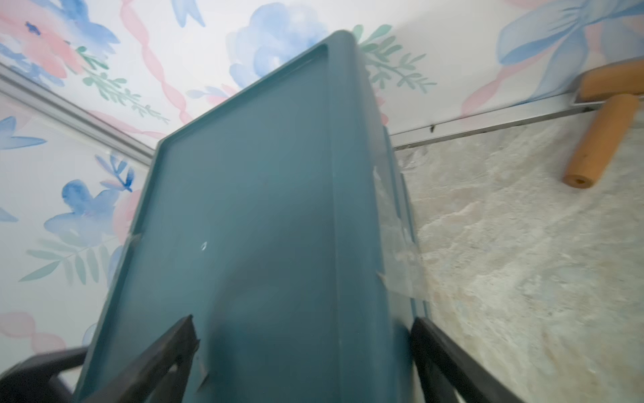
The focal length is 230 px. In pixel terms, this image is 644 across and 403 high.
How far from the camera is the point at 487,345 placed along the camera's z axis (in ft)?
0.69

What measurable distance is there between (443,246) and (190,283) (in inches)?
10.16

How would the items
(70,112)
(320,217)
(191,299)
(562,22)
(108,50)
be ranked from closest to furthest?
1. (320,217)
2. (191,299)
3. (562,22)
4. (108,50)
5. (70,112)

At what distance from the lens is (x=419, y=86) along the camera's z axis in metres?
0.29

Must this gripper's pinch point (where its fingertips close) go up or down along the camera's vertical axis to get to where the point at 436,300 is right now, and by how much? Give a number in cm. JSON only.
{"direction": "down", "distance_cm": 4.9}

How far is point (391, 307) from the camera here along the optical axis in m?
0.08

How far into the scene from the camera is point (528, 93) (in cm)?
27.0

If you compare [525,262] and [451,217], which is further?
[451,217]

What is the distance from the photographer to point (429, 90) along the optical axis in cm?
28.8

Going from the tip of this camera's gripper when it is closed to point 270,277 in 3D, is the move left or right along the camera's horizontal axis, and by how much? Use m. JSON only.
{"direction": "left", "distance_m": 0.019}

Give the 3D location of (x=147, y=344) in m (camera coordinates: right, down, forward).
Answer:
(-0.095, 0.079, 0.134)

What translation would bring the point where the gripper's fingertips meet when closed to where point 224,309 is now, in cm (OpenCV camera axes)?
(-4.4, 0.2, 2.3)

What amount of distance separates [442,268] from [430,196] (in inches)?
3.24

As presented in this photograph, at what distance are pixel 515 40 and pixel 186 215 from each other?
1.123 ft

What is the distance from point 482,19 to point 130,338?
379mm

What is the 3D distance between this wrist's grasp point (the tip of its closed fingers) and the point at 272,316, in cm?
2.0

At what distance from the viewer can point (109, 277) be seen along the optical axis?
0.44 metres

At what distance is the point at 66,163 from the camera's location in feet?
1.35

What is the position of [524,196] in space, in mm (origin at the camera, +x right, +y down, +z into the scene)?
(229, -5, 238)

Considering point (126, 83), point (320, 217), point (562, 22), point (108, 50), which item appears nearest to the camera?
point (320, 217)

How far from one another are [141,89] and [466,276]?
1.676ft

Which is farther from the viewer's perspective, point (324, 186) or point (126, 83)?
point (126, 83)

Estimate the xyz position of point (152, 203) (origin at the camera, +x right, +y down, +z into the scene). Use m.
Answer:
(-0.129, 0.001, 0.188)

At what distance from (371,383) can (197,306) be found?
102mm

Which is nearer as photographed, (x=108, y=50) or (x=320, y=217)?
(x=320, y=217)

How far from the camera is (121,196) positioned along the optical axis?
47.3 centimetres

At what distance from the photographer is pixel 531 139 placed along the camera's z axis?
0.830 feet
